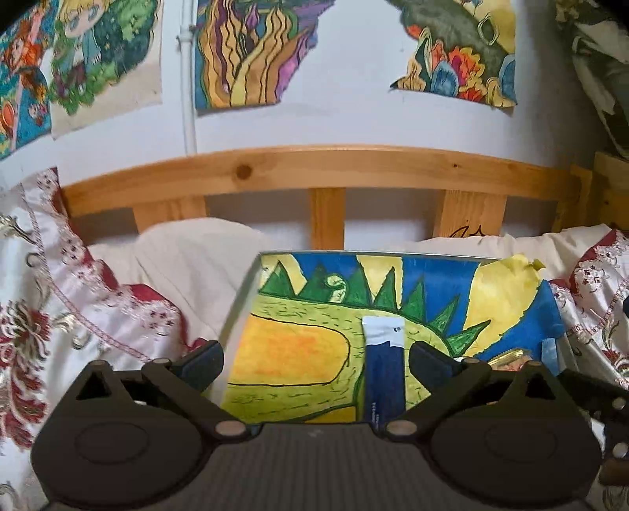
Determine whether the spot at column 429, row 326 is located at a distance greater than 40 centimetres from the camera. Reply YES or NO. NO
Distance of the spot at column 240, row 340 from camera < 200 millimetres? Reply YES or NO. NO
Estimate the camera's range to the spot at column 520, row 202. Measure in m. about 0.405 metres
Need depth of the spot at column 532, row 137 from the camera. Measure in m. about 0.387 metres
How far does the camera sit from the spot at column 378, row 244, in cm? about 46.2 centimetres
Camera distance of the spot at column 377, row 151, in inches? about 13.5 inches
